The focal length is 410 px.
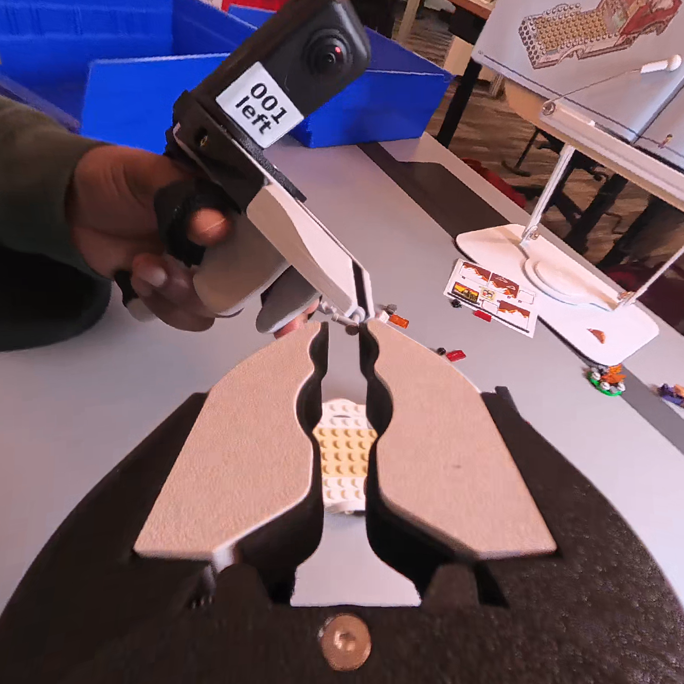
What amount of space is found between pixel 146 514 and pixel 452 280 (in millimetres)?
414

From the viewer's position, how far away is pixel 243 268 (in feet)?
0.551

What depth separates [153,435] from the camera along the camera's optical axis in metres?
0.084

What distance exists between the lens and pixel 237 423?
3.41 inches

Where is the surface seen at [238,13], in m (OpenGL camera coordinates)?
(-0.143, 0.456, -0.591)

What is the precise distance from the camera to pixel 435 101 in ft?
2.227

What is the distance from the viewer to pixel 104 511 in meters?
0.069

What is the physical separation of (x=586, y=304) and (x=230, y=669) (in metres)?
0.526

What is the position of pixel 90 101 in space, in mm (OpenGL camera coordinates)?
(-200, 191, -337)

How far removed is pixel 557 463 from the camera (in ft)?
0.252

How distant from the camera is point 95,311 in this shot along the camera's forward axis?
28.0 centimetres

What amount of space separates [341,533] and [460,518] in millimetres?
180

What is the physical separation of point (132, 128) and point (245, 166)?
31.1 centimetres

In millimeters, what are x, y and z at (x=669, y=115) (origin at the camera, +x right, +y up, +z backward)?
(266, 183, -338)

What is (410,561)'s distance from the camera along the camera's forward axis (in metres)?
0.070

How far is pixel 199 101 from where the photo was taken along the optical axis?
0.630ft

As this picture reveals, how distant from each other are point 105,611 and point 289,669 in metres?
0.028
